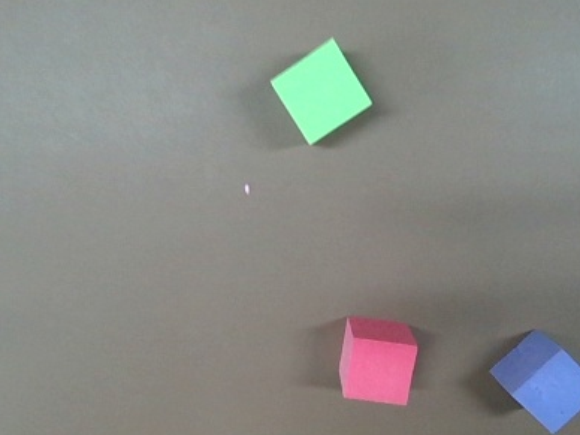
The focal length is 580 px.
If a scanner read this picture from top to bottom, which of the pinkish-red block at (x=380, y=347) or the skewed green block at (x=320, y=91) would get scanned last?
The pinkish-red block.
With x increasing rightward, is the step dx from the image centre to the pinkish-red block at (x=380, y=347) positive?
Yes.
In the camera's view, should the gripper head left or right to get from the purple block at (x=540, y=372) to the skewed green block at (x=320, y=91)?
Left.
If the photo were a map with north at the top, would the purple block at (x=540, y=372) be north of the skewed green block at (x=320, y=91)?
No.
